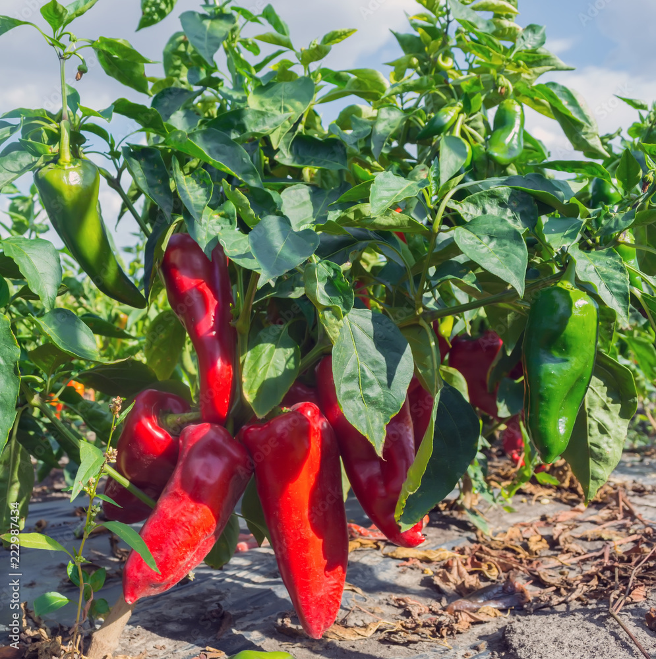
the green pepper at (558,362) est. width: 1.7 inches
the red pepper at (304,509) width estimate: 2.0 inches
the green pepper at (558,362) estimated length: 4.9 inches
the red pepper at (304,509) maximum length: 5.8 inches
